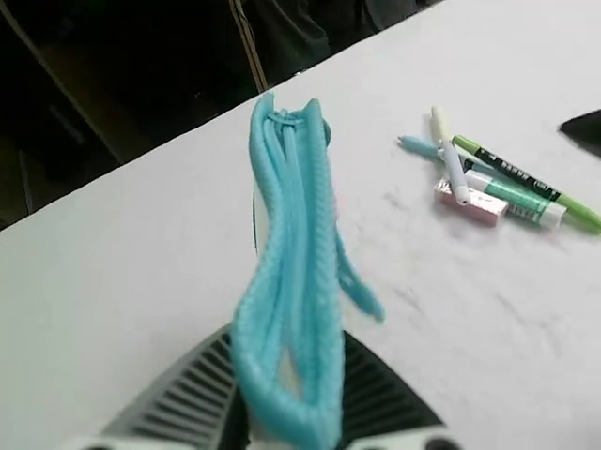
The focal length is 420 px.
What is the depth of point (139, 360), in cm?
34.6
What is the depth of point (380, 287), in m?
0.329
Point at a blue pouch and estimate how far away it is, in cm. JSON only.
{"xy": [288, 308], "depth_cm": 10.8}
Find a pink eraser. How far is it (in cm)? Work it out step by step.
Pixel: (485, 208)
Edges: (464, 214), (474, 190)
Size in pixels = sqrt((474 - 464)^2 + (214 - 190)^2) = 26 px
Physical size ≈ 2.1 cm
Distance from the camera = focal length * physical size / size in pixels = 420 * 2.1 / 26 = 33.9 cm
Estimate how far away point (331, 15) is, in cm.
148.1
